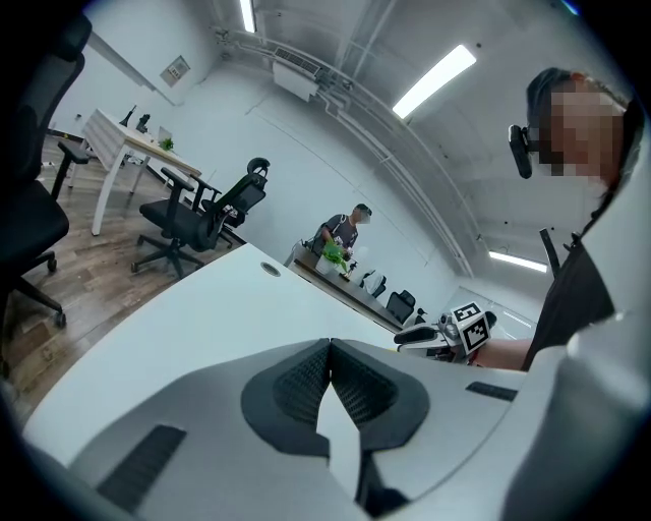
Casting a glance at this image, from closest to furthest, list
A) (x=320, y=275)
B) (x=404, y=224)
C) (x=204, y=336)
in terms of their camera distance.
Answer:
1. (x=204, y=336)
2. (x=320, y=275)
3. (x=404, y=224)

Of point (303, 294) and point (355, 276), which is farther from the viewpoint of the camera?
point (355, 276)

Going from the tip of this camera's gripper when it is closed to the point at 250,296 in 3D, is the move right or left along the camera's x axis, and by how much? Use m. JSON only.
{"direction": "left", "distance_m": 0.153}

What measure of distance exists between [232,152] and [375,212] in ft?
9.623

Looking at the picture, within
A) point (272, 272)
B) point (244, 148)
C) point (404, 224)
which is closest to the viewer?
point (272, 272)

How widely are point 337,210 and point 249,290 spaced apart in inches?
106.17

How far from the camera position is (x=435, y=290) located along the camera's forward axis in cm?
363.7

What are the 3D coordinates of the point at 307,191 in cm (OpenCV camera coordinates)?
(-37.1, -127.7, 258.7)

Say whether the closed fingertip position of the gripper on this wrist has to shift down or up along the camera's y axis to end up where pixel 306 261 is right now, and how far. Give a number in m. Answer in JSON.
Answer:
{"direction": "up", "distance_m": 0.068}

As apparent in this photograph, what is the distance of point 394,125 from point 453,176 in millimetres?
1632

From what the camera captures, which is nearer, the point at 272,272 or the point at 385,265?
the point at 272,272

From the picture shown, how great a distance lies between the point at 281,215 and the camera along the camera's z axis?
2592mm

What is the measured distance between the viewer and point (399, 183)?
9.392 ft

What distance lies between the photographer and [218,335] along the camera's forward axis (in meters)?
0.151

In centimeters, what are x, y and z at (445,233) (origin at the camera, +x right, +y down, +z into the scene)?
(246.3, -63.0, 277.7)

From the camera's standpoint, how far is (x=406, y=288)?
3.399m

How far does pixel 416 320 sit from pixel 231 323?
4.320 m

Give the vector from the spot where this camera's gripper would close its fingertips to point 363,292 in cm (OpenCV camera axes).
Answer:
(33.6, 23.5, 136.2)

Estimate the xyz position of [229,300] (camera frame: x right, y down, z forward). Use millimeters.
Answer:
(-158, 60, 217)

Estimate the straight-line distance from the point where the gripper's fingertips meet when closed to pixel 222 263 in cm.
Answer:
29.6

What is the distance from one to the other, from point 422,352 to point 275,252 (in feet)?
9.013

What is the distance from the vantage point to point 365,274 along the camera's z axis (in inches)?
122.89

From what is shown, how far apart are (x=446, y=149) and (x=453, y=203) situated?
1.241 metres

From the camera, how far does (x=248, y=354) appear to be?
0.160 m

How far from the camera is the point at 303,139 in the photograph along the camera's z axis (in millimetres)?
2347

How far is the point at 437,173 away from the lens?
7.935 ft
